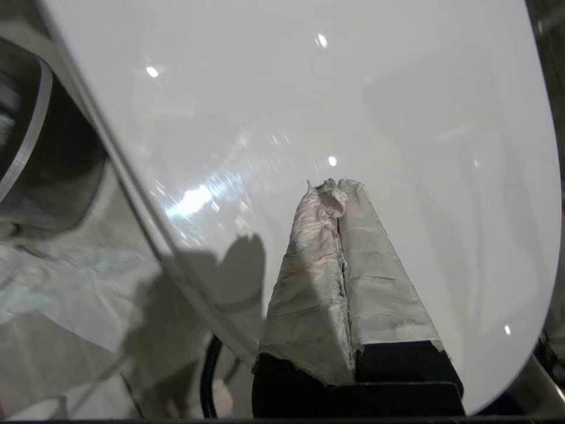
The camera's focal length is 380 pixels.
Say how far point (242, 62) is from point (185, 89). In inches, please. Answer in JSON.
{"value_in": 2.0}
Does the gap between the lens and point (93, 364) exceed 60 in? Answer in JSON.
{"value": false}
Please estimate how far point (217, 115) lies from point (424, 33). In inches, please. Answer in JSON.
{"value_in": 8.4}
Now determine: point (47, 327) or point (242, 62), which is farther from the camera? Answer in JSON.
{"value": "point (47, 327)"}
